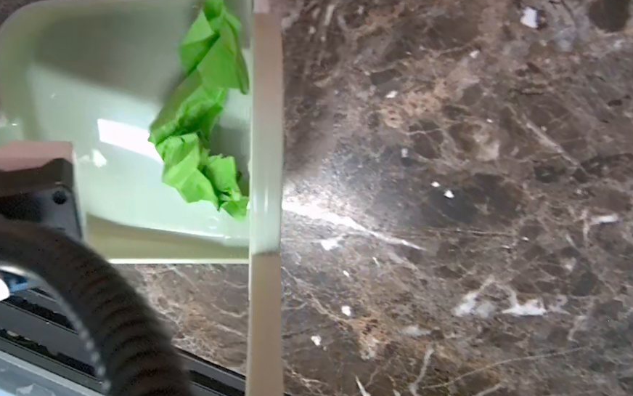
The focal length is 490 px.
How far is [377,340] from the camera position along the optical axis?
0.283m

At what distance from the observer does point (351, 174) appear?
24.7cm

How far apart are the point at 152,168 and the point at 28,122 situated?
2.50 inches

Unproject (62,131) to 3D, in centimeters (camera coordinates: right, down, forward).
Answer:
(-13.0, -3.1, 23.5)

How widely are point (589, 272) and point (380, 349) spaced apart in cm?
11.0

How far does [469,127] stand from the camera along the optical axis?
234 millimetres

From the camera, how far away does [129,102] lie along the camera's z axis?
230 millimetres

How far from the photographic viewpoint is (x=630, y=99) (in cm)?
22.4

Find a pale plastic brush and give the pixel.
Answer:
(264,157)

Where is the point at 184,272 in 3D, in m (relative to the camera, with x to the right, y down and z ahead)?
(-0.077, 0.040, 0.277)

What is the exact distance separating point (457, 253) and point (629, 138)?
87 millimetres

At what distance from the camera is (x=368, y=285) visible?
27.0cm

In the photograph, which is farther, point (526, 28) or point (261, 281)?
point (526, 28)

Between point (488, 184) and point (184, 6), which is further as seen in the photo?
point (488, 184)

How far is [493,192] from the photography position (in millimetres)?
245

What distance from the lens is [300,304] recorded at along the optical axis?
10.94 inches

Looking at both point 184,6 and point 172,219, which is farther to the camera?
point 172,219

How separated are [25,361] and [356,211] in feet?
0.810
